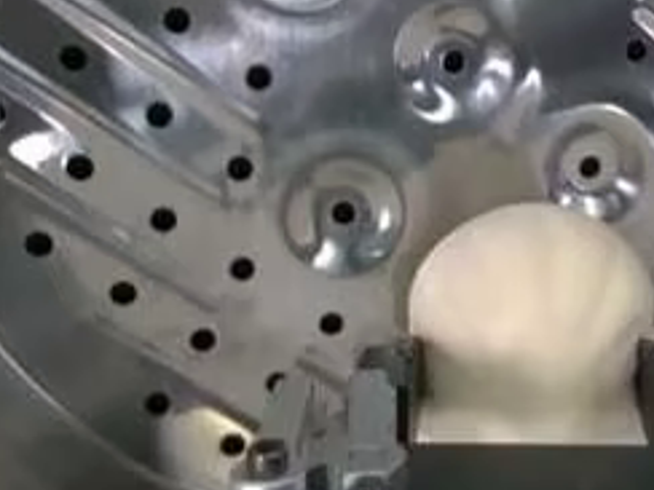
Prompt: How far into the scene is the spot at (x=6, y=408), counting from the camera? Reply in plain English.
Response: The camera is 24.0cm from the spot at (x=6, y=408).

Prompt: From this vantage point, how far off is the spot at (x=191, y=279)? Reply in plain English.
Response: It's about 25.4cm away.

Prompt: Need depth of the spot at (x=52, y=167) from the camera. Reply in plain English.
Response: It's roughly 24.2cm from the lens.

